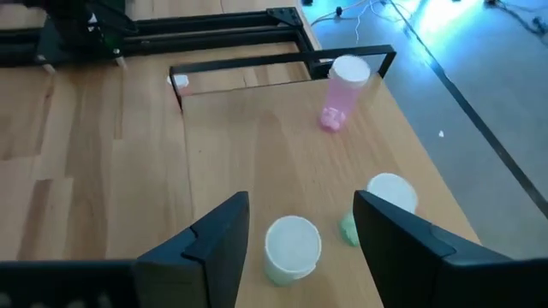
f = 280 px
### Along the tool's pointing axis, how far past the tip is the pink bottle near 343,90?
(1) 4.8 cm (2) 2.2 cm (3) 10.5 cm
3

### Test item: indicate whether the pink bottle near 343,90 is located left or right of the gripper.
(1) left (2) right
2

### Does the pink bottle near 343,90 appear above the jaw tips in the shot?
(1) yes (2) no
1

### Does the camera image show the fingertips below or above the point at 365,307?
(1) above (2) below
1

